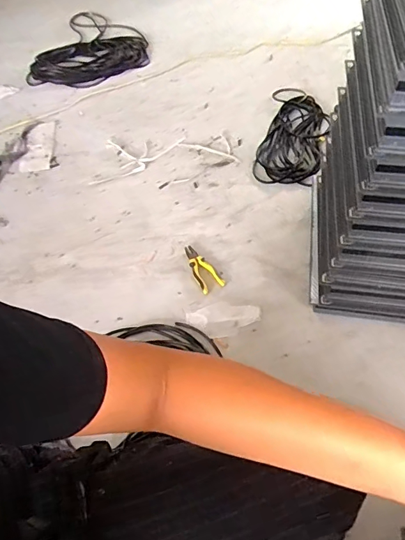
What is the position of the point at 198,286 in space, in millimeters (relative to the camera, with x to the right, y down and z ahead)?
(-12, 50, 1255)

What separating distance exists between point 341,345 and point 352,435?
0.89m

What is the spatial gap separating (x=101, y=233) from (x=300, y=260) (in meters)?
0.64

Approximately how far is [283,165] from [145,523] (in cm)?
134.9

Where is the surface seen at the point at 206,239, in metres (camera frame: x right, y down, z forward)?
(0.011, -0.100, 1.373)

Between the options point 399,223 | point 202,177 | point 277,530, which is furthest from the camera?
point 202,177

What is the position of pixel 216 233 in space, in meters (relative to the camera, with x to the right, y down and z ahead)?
(0.047, -0.118, 1.387)

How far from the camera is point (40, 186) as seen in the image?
150.1 cm

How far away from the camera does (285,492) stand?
0.46 m

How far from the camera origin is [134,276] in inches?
51.07

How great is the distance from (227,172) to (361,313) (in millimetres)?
725

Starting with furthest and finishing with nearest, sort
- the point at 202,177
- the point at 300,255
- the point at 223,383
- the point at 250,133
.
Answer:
1. the point at 250,133
2. the point at 202,177
3. the point at 300,255
4. the point at 223,383

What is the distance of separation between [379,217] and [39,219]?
1.05m

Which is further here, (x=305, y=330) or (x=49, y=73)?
(x=49, y=73)

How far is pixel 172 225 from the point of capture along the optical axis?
4.646ft

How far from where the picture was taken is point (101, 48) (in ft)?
6.62

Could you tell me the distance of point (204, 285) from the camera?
4.157 feet

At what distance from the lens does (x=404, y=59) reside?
2.144ft

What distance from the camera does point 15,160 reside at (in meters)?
1.56

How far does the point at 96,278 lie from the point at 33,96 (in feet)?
3.41

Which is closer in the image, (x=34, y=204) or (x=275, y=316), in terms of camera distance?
(x=275, y=316)

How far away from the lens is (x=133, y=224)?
141.8 centimetres

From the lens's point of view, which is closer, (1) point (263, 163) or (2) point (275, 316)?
(2) point (275, 316)
